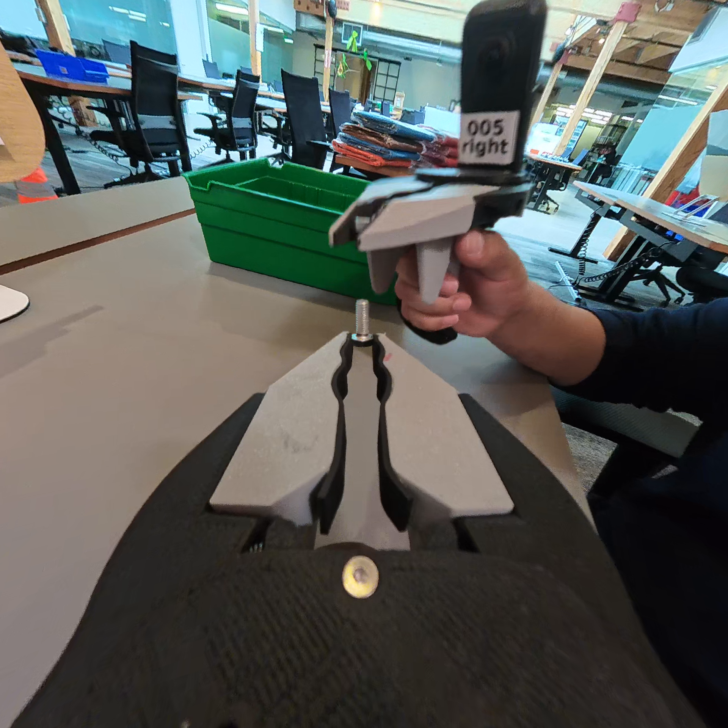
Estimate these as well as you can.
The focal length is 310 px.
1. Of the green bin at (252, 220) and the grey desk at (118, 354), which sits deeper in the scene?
green bin
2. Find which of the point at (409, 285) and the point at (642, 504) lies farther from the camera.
point at (642, 504)
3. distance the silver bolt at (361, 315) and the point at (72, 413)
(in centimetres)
22.3
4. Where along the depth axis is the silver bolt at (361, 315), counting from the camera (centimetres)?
13.3
